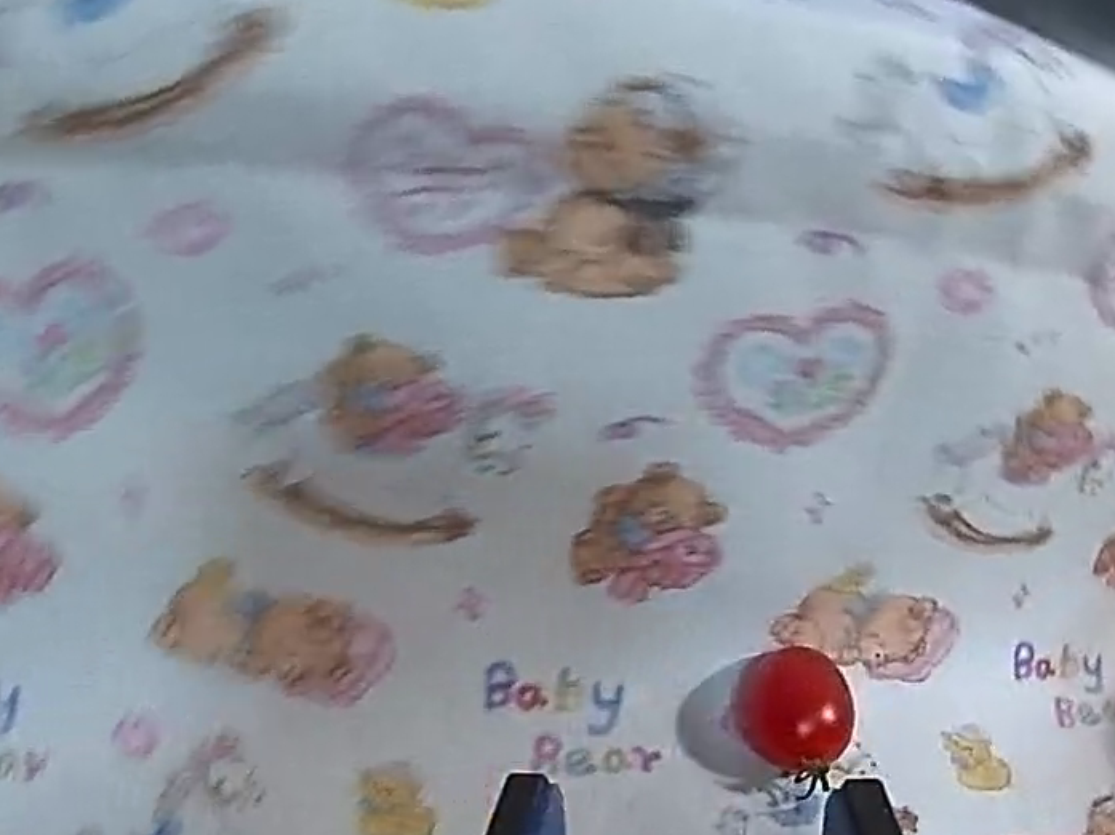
<question>Does the small red cherry tomato have a width larger than 2 inches?</question>
<answer>no</answer>
<question>Distance from camera: which is greater, the small red cherry tomato or the bear-print cloth?</question>
<answer>the small red cherry tomato</answer>
<question>Distance from the small red cherry tomato located at (789, 706) to the bear-print cloth located at (319, 293)?</question>
<answer>4.8 inches</answer>
